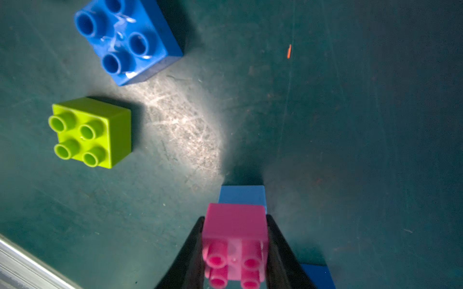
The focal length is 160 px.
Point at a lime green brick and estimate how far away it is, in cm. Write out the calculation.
Position in the image: (90, 123)
Endpoints: (82, 161), (98, 101)
Size in pixels = √((98 - 82)² + (161 - 101)²) = 62 px
Real size ≈ 3.5 cm
Depth = focal length × real size / size in pixels = 160 × 3.5 / 62 = 9.0 cm
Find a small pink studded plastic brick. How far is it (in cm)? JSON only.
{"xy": [235, 233], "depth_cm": 7.5}
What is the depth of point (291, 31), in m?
0.083
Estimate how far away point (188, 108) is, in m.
0.102
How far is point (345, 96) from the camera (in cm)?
9.2
